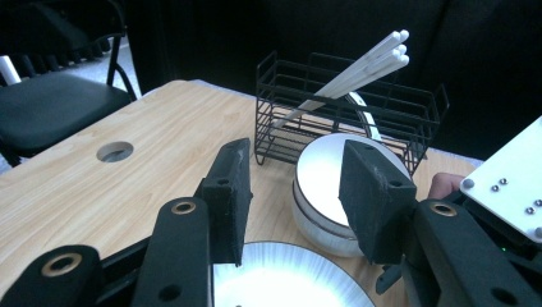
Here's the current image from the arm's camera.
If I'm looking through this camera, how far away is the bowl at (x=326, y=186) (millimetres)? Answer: about 262 mm
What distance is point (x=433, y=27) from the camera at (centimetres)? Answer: about 102.5 cm
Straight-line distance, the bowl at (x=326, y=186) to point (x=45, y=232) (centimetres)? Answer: about 30.3 cm
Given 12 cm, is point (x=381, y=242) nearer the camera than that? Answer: yes
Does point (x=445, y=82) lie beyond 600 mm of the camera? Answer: yes
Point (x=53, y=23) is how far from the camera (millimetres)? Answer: about 633 mm
